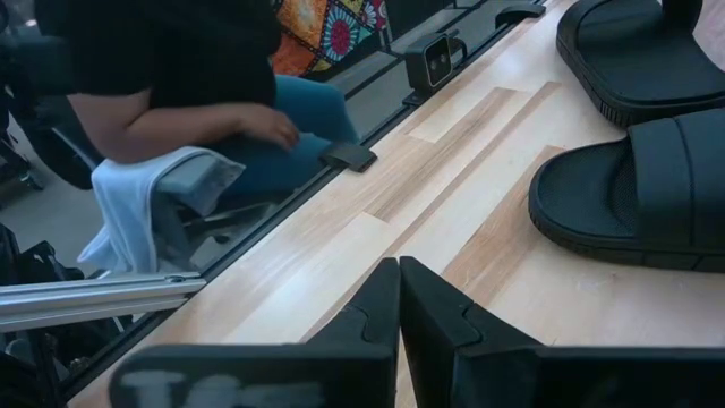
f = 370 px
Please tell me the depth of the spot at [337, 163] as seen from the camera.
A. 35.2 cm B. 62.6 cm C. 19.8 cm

A

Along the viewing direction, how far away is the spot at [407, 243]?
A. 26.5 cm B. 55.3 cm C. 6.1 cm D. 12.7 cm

A

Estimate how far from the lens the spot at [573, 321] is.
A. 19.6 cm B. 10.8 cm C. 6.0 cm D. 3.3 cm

A

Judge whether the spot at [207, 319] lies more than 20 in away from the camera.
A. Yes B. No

B

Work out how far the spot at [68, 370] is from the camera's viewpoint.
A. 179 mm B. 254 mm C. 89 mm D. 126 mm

B

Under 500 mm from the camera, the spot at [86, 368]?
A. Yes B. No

A

